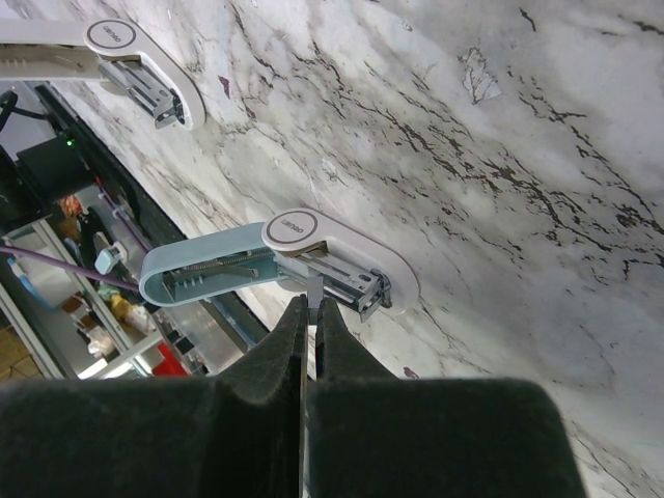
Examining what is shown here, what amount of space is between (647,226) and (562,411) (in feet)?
0.248

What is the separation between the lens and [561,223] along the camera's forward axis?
9.4 cm

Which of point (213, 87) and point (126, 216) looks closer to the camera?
point (213, 87)

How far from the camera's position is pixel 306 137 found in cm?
14.8

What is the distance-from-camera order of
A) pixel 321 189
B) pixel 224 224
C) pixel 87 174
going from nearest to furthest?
pixel 321 189 → pixel 224 224 → pixel 87 174

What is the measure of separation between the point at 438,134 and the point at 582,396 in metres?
0.088

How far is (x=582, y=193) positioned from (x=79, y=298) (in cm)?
253.1

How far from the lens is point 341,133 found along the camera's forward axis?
0.435 feet

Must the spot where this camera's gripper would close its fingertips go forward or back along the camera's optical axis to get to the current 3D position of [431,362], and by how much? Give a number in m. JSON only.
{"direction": "forward", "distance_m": 0.024}

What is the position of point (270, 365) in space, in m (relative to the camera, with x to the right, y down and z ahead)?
(-0.013, 0.023, 0.084)

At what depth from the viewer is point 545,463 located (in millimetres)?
29

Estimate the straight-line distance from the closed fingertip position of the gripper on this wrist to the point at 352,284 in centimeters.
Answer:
1.4

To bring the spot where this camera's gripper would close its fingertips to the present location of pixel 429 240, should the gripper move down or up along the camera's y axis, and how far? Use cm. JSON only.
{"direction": "up", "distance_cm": 2.3}

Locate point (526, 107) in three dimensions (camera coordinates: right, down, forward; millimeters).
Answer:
(40, -30, 85)

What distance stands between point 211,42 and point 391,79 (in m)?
0.091

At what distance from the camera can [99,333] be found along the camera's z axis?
2101mm

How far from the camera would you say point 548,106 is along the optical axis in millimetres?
82

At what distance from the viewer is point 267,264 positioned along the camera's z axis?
0.176m

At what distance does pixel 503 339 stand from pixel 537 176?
2.39 inches

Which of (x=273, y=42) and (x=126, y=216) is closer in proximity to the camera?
(x=273, y=42)

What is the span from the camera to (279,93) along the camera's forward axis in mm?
145

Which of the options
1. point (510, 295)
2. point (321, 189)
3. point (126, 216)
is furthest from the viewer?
point (126, 216)

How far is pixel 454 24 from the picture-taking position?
0.282ft

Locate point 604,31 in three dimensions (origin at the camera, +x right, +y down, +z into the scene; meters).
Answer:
(0.046, -0.038, 0.068)

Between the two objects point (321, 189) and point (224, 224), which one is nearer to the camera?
point (321, 189)

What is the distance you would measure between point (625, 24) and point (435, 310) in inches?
4.06

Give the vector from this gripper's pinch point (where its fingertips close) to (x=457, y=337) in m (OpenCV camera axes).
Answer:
(0.051, 0.012, 0.000)
